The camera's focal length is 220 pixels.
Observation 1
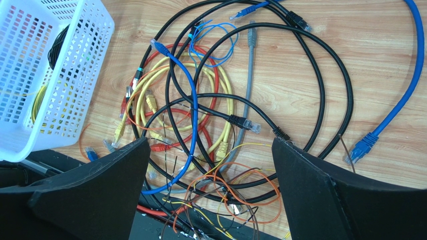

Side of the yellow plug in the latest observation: left.
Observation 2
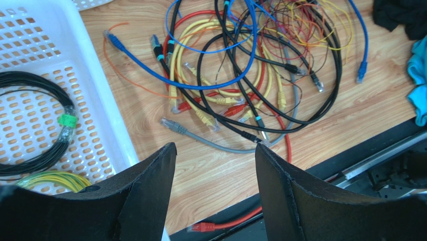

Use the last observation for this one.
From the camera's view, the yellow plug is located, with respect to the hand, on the right.
